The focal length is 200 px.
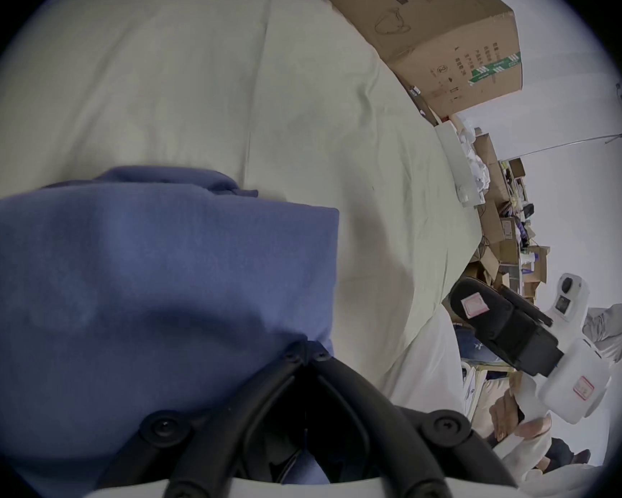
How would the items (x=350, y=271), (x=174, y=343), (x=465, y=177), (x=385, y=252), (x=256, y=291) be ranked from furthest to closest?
1. (x=465, y=177)
2. (x=385, y=252)
3. (x=350, y=271)
4. (x=256, y=291)
5. (x=174, y=343)

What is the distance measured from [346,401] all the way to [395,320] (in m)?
0.160

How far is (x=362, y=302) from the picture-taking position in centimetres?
16.6

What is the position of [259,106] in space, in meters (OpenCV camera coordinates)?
(-0.038, -0.111, 0.131)

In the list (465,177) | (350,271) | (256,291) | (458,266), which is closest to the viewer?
(256,291)

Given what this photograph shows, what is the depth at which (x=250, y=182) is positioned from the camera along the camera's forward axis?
118mm

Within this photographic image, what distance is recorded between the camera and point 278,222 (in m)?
0.107

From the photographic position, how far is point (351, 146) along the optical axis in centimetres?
18.8

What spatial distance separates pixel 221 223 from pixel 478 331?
20.6cm

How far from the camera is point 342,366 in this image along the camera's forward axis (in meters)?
0.077

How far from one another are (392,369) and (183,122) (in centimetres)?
28.8

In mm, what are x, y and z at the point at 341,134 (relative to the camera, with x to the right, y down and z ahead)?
(31, -114, 183)

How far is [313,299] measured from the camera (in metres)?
0.121

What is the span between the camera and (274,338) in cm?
10.1

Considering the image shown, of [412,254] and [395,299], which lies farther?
[412,254]

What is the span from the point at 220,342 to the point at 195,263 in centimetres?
3.9

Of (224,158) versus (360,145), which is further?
(360,145)

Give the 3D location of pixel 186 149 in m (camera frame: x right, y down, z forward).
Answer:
(-0.071, -0.059, 0.096)

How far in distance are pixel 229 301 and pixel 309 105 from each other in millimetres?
182

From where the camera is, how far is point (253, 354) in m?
0.091

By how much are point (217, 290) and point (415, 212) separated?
258 millimetres

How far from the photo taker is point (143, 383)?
0.185ft

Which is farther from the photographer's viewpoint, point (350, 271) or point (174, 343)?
point (350, 271)
